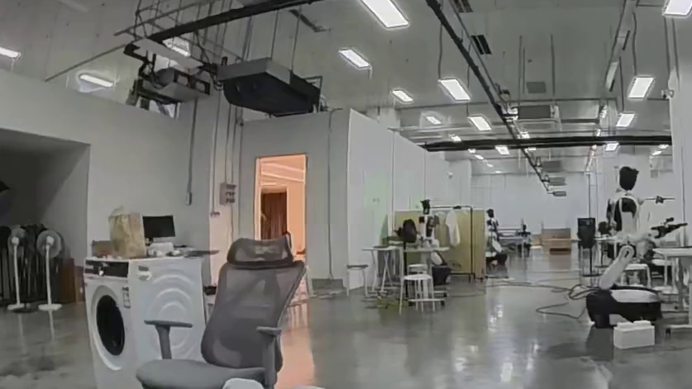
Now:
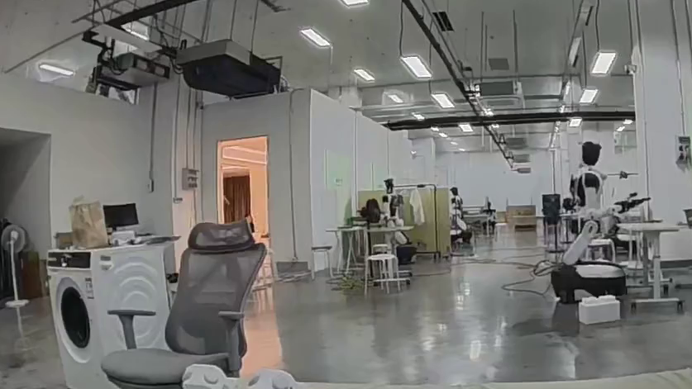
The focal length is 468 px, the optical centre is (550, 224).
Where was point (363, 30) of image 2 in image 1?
[402, 51]
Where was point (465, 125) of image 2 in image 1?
[502, 148]
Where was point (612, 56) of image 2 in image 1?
[649, 81]
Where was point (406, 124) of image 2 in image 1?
[443, 145]
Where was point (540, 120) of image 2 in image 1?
[576, 144]
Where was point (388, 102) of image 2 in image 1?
[425, 124]
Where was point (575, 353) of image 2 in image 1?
[609, 378]
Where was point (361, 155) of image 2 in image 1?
[398, 175]
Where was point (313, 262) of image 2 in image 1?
[348, 279]
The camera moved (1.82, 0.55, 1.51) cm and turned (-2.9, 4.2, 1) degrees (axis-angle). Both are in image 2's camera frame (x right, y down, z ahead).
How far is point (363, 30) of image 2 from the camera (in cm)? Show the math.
Match in image 1: (402, 51)
Lens distortion: too large to triangulate
Depth ≈ 729.3 cm
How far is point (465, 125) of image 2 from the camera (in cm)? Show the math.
Match in image 1: (502, 148)
Lens distortion: small
Without the rotation = (502, 148) rotated by (2.9, -4.2, -1) degrees = (465, 124)
Disparity in y = 124 - 125 = -1 px, too small to triangulate
Depth ≈ 773.9 cm
